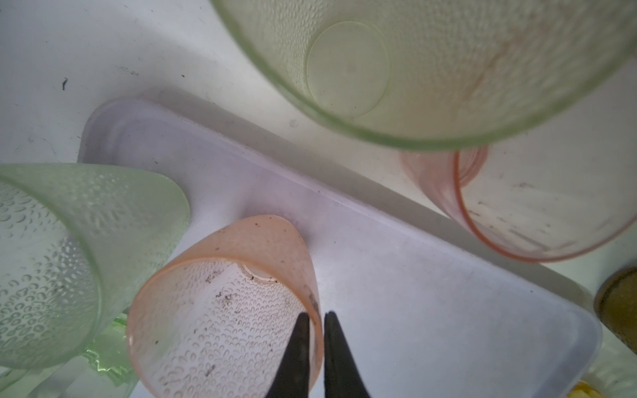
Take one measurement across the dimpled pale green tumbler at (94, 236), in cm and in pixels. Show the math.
Real size ~ 6.7 cm
Edge pixels: (94, 165), (94, 337)
Size in pixels = 337 - 165 = 172 px
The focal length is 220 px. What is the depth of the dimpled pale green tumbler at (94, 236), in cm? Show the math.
Distance = focal length * real size / size in pixels = 220 * 6.7 / 172 = 8.6 cm
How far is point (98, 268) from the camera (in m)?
0.08
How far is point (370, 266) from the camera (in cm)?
16.2
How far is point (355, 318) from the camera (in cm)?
17.2
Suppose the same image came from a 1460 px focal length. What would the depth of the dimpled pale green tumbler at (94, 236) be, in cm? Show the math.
Distance = focal length * real size / size in pixels = 1460 * 6.7 / 172 = 56.9 cm
